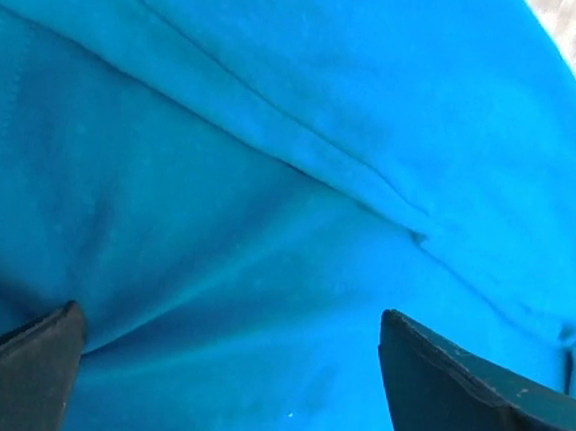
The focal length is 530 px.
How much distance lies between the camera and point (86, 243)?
0.142 metres

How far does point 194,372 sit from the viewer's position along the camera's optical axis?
0.569 feet

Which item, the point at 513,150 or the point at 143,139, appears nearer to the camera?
the point at 143,139

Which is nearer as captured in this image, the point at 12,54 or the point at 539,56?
the point at 12,54

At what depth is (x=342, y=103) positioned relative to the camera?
0.581 ft

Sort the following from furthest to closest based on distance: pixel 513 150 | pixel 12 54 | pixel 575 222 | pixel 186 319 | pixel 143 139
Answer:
pixel 575 222 > pixel 513 150 > pixel 186 319 > pixel 143 139 > pixel 12 54

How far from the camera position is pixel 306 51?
0.540 feet

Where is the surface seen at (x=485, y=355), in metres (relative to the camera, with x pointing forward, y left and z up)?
(0.289, -0.108, -0.077)

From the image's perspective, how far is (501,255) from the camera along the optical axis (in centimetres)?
25.9

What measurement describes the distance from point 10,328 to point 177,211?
2.24 inches

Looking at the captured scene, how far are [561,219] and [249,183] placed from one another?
18.7 centimetres

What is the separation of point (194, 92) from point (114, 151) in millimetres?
28

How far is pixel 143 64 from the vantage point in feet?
0.450

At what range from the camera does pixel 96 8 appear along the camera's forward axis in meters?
0.127

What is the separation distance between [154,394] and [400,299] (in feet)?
0.374

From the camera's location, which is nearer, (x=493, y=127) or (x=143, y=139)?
(x=143, y=139)

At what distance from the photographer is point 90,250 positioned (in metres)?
0.143

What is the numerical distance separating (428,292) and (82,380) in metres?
0.155

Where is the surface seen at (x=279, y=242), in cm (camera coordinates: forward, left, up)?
(18.0, 0.3, -0.9)

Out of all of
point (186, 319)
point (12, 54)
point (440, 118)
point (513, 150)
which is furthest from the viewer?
point (513, 150)

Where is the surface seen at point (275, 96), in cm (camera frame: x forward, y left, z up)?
(16.3, 0.4, 3.6)

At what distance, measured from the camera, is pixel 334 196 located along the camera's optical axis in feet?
0.622

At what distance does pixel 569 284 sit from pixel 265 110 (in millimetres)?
233
